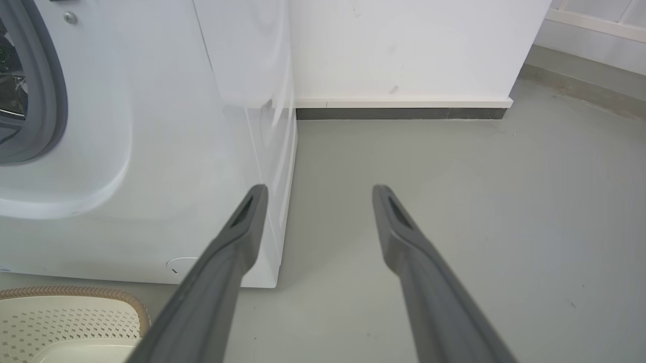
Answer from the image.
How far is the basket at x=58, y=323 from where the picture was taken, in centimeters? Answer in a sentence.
From the lens, the basket at x=58, y=323 is about 38.4cm away.
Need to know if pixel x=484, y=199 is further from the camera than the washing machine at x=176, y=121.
Yes
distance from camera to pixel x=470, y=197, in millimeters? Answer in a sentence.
The estimated depth of pixel x=470, y=197 from the camera is 657mm.
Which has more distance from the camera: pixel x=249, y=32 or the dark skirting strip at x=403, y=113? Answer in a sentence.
Between the dark skirting strip at x=403, y=113 and pixel x=249, y=32, the object deeper in the scene is the dark skirting strip at x=403, y=113.
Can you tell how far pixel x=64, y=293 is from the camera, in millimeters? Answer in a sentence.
The distance between the lens and pixel x=64, y=293 is 335mm.
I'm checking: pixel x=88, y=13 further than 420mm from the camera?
No
